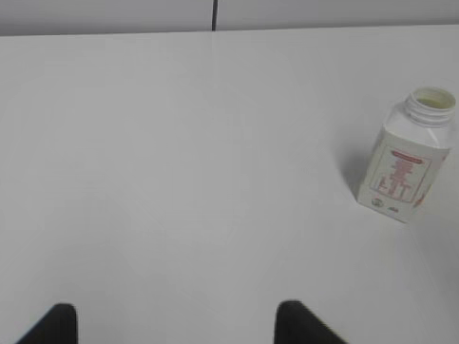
So how long's the bottle?
[A] 0.117 m
[B] 0.035 m
[C] 0.214 m
[D] 0.064 m
[A] 0.117 m
Depth of the bottle from the viewer?
[A] 0.725 m
[B] 0.378 m
[B] 0.378 m
